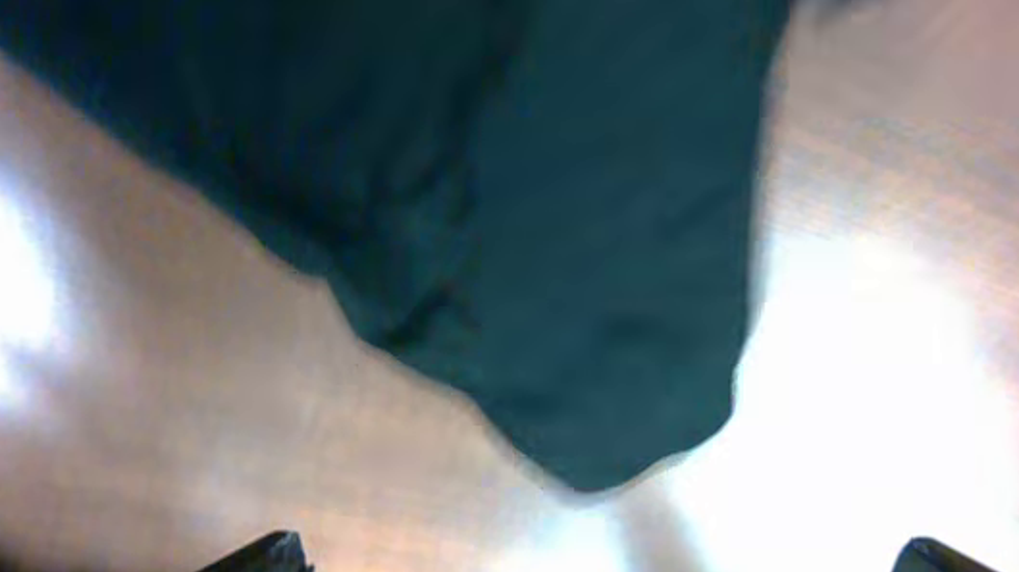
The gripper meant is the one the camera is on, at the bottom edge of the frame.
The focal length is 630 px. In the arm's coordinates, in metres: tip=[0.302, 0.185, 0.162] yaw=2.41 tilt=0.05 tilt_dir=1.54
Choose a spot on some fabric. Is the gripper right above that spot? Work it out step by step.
Fabric: at (478, 149)
Going straight down, the gripper lands at: (588, 259)
Offset right in the image ≈ -0.035 m
Offset up in the image ≈ 0.037 m
Image right, in the arm's axes = (cos(yaw), sin(yaw)) = (cos(2.41), sin(2.41)) = (-0.744, 0.668)
Image up, in the arm's axes = (-sin(yaw), cos(yaw)) = (-0.668, -0.744)
Move = offset right · image right + offset up · image up = -0.035 · (-0.744, 0.668) + 0.037 · (-0.668, -0.744) = (0.001, -0.051) m
Target = tip + move = (0.302, 0.185) + (0.001, -0.051) = (0.303, 0.134) m
Distance to move = √(0.001² + (-0.051)²) = 0.051 m
Lined up (within 0.02 m)? 0.051 ≥ 0.02, so no
